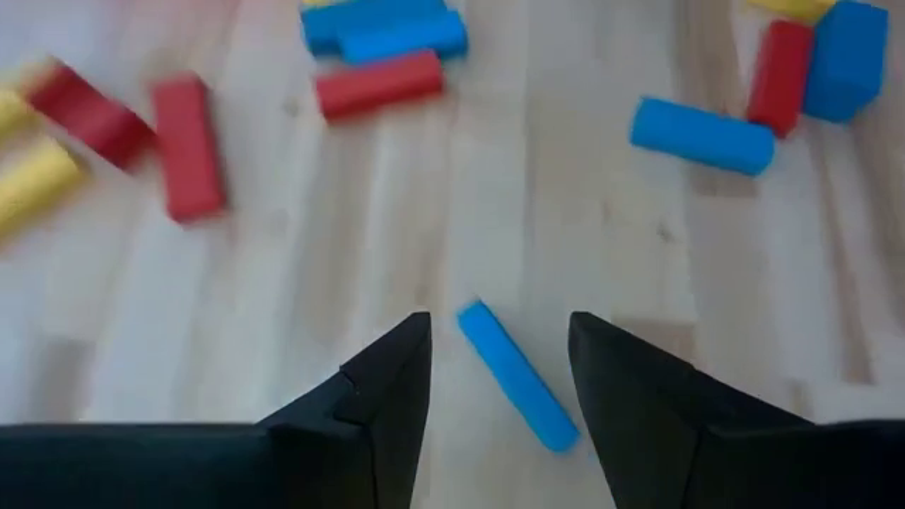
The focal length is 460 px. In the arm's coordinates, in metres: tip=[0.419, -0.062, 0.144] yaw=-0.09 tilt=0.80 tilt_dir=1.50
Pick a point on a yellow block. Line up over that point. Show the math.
Yellow block: at (45, 174)
Spot straight below the gripper: (482, 410)
Gap right in the image ≈ -0.241 m
Gap up in the image ≈ 0.121 m
Image right, in the arm's axes = (cos(yaw), sin(yaw)) = (cos(-0.09), sin(-0.09)) = (0.996, -0.090)
Image up, in the arm's axes = (-sin(yaw), cos(yaw)) = (0.090, 0.996)
Move = gap right · image right + gap up · image up = -0.241 · (0.996, -0.090) + 0.121 · (0.090, 0.996) = (-0.229, 0.142) m
Target = tip + move = (0.419, -0.062) + (-0.229, 0.142) = (0.190, 0.080) m
Length of the move = √((-0.229)² + 0.142²) = 0.269 m
Lined up to begin with (within 0.02 m)? 0.269 ≥ 0.02, so no
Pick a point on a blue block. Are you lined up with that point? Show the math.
Blue block: at (529, 395)
Spot straight below the gripper: (482, 410)
Gap right in the image ≈ 0.021 m
Gap up in the image ≈ 0.004 m
Image right, in the arm's axes = (cos(yaw), sin(yaw)) = (cos(-0.09), sin(-0.09)) = (0.996, -0.090)
Image up, in the arm's axes = (-sin(yaw), cos(yaw)) = (0.090, 0.996)
Move = gap right · image right + gap up · image up = 0.021 · (0.996, -0.090) + 0.004 · (0.090, 0.996) = (0.021, 0.002) m
Target = tip + move = (0.419, -0.062) + (0.021, 0.002) = (0.440, -0.060) m
Length of the move = √(0.021² + 0.002²) = 0.021 m
Lined up (within 0.02 m)? 0.021 ≥ 0.02, so no
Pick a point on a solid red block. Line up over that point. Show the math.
Solid red block: at (195, 200)
Spot straight below the gripper: (482, 410)
Gap right in the image ≈ -0.154 m
Gap up in the image ≈ 0.107 m
Image right, in the arm's axes = (cos(yaw), sin(yaw)) = (cos(-0.09), sin(-0.09)) = (0.996, -0.090)
Image up, in the arm's axes = (-sin(yaw), cos(yaw)) = (0.090, 0.996)
Move = gap right · image right + gap up · image up = -0.154 · (0.996, -0.090) + 0.107 · (0.090, 0.996) = (-0.144, 0.120) m
Target = tip + move = (0.419, -0.062) + (-0.144, 0.120) = (0.275, 0.058) m
Length of the move = √((-0.144)² + 0.120²) = 0.187 m
Lined up to begin with (within 0.02 m)? 0.187 ≥ 0.02, so no
